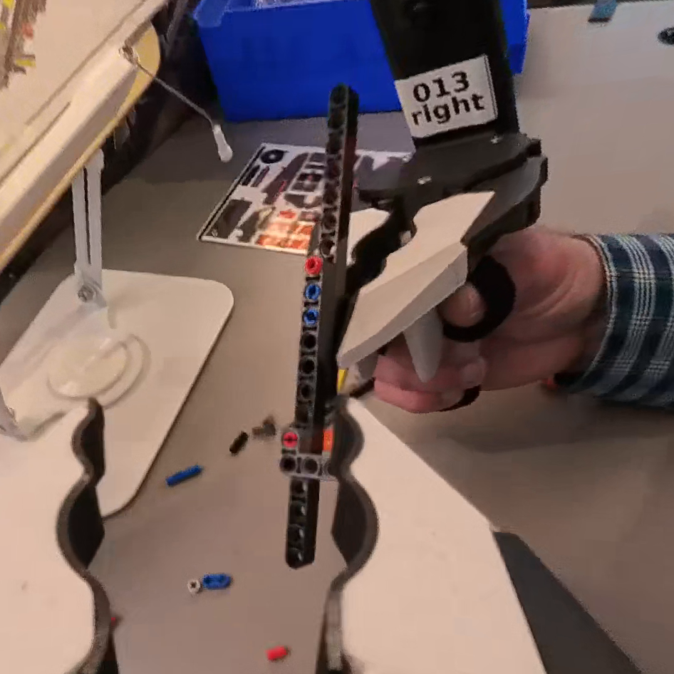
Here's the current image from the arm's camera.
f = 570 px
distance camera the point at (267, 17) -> 58.5 cm
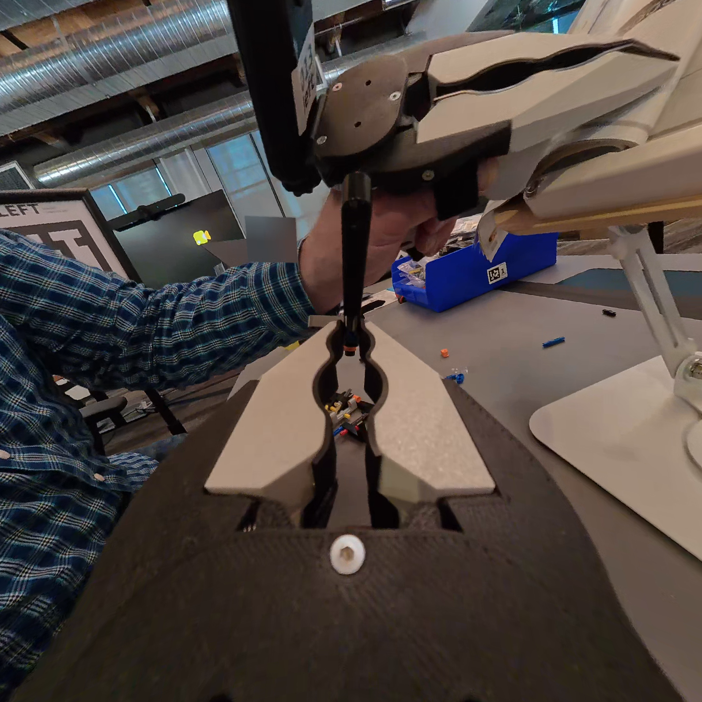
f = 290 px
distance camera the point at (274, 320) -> 25.0 cm
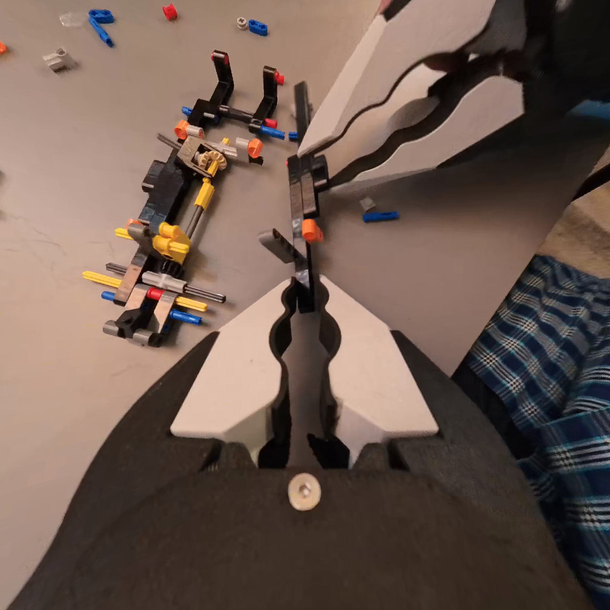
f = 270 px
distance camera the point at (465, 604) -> 3.7 cm
